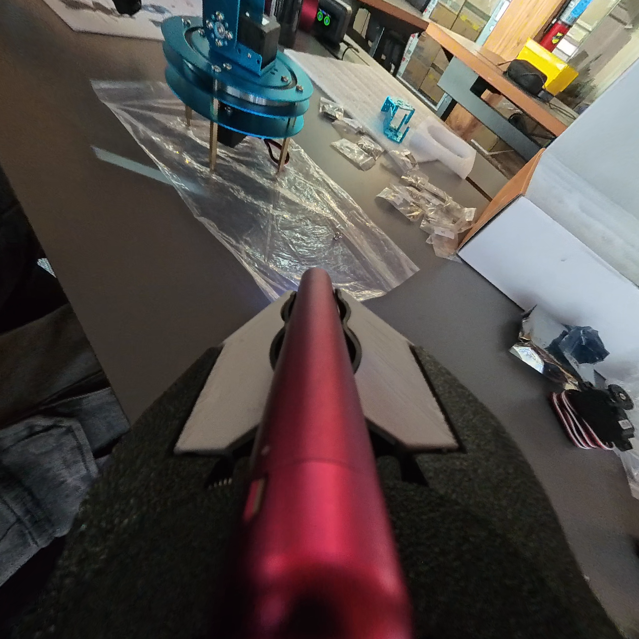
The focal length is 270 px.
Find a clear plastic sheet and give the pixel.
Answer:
(276, 224)

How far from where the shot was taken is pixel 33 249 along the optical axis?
342 millimetres

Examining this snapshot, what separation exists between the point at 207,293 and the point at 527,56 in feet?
5.936

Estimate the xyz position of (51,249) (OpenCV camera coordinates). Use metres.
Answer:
(-0.165, -0.043, 0.165)

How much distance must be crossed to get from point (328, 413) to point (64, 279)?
0.623 feet

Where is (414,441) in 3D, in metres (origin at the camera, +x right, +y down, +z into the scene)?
(0.023, 0.029, 0.064)

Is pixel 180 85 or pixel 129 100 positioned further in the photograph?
pixel 129 100

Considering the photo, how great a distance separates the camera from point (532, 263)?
292mm

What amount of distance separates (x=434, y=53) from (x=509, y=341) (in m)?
4.734

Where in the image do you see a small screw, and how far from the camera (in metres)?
[337, 236], 0.268 metres

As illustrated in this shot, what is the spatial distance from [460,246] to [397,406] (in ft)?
1.065

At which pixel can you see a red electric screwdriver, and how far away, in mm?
(311, 415), 55 mm

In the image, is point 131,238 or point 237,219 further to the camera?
point 237,219

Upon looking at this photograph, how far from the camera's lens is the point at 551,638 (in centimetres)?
3.6

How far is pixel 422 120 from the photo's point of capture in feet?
1.808

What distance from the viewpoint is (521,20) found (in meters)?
1.747

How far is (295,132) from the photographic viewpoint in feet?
0.825

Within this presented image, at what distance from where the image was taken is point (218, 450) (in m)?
0.063

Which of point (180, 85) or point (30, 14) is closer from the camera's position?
point (180, 85)

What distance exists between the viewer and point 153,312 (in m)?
0.168
